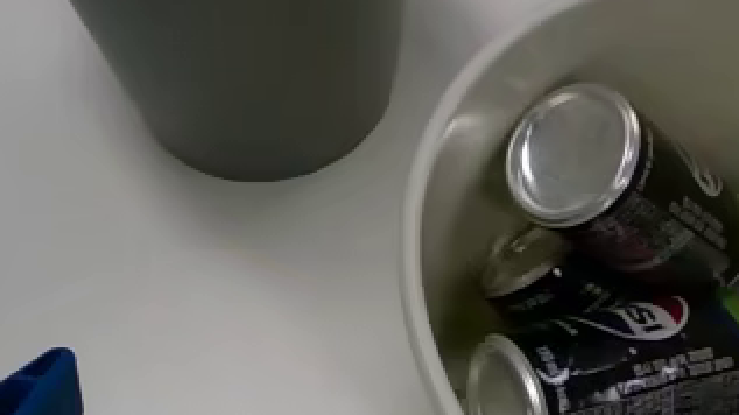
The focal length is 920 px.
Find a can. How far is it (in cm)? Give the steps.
Position in the image: (590, 164)
Edges: (586, 250), (674, 144)
Span in the image = sqrt((674 - 586)^2 + (250 - 144)^2) = 138 px
Physical span ≈ 5.0 cm
Depth = focal length * physical span / span in the image = 920 * 5.0 / 138 = 33.3 cm
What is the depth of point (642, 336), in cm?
31.0
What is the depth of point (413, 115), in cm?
55.4
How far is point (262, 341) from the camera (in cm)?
47.1
